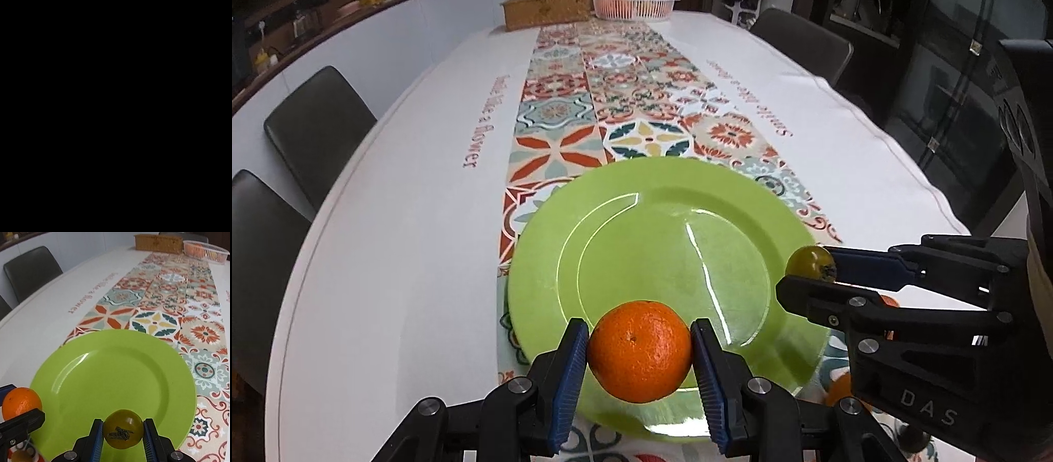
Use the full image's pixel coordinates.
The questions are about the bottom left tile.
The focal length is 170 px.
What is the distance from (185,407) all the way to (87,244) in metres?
1.749

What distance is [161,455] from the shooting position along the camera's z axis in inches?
2.68

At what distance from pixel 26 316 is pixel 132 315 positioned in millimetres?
294

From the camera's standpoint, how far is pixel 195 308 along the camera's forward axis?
352mm

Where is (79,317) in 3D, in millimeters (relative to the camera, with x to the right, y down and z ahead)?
(-77, -67, 366)

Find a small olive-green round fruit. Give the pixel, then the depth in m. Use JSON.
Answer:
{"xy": [123, 432], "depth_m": 0.101}

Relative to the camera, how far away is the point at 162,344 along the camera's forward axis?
0.793ft

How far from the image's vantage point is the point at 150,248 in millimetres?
819

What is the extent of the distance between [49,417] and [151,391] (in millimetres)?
135

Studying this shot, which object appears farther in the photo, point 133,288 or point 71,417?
point 133,288

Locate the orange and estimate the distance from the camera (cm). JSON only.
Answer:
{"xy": [21, 403], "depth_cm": 12.0}

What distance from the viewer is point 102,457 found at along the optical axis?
0.480ft

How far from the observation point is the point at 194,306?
358 millimetres

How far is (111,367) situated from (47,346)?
14.7 centimetres

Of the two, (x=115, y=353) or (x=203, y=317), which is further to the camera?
(x=203, y=317)

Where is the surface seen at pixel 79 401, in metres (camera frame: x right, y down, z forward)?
(-0.046, 0.070, 0.207)

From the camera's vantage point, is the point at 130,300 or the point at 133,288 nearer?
the point at 130,300

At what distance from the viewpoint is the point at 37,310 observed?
1.436 feet

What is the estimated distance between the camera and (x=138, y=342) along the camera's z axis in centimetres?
25.5
